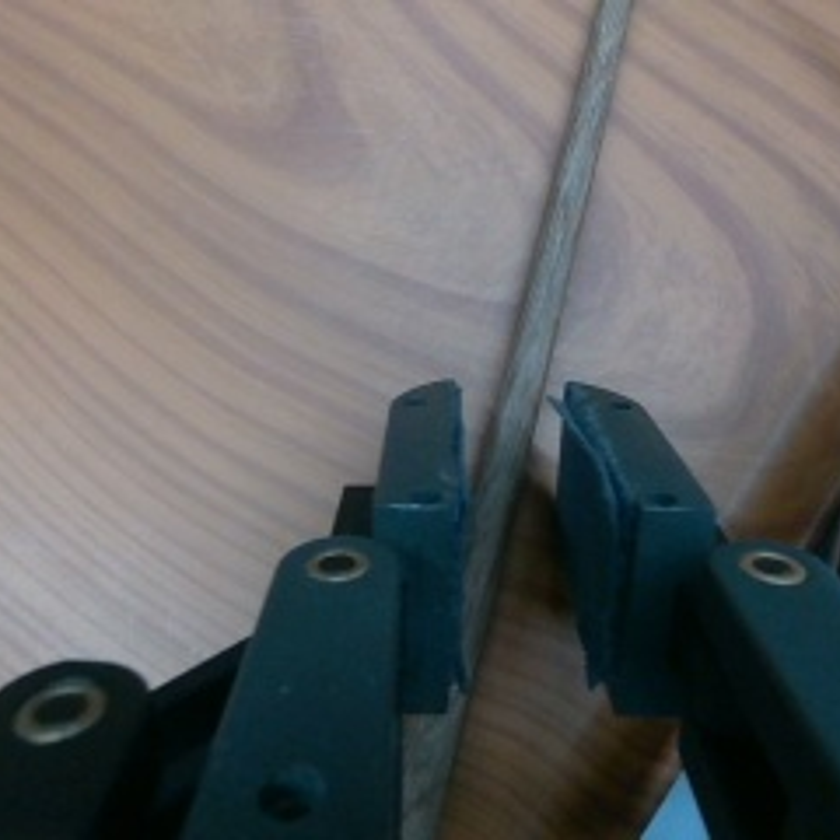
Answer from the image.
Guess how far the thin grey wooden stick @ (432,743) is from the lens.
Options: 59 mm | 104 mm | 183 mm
104 mm
